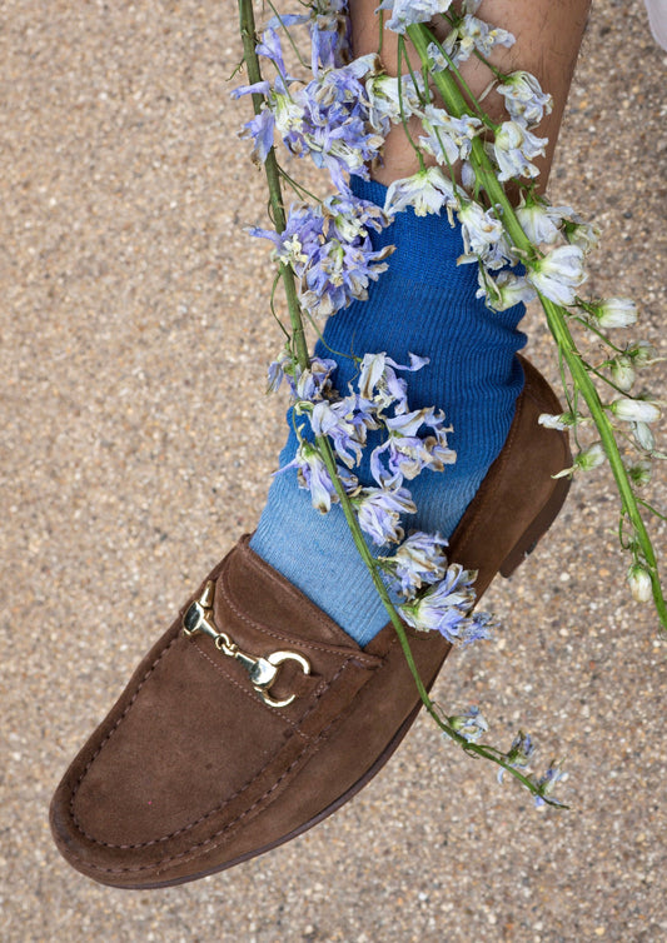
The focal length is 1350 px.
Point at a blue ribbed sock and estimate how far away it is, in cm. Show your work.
Location: (446, 384)
Edges: (329, 613), (457, 226)
Size in the image = sqrt((457 - 329)^2 + (613 - 226)^2) = 408 px
Physical size ≈ 16.8 cm
Depth = focal length * physical size / size in the image = 1350 * 16.8 / 408 = 55.6 cm
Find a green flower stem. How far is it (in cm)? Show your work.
Location: (403, 637)
Edges: (315, 439), (558, 807)
Size in the image = sqrt((558 - 315)^2 + (807 - 439)^2) = 441 px
Physical size ≈ 15.5 cm
Depth = focal length * physical size / size in the image = 1350 * 15.5 / 441 = 47.4 cm
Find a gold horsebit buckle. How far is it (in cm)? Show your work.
Location: (230, 648)
Edges: (189, 605), (295, 695)
Size in the image = sqrt((295 - 189)^2 + (695 - 605)^2) = 139 px
Physical size ≈ 6.1 cm
Depth = focal length * physical size / size in the image = 1350 * 6.1 / 139 = 59.2 cm
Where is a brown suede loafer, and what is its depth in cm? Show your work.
Location: (277, 699)
Edges: (74, 864), (566, 452)
Size in the image = sqrt((566 - 74)^2 + (864 - 452)^2) = 642 px
Physical size ≈ 28.8 cm
Depth = focal length * physical size / size in the image = 1350 * 28.8 / 642 = 60.6 cm
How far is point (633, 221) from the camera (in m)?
0.748
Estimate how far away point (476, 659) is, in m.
0.764
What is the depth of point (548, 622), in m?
0.757
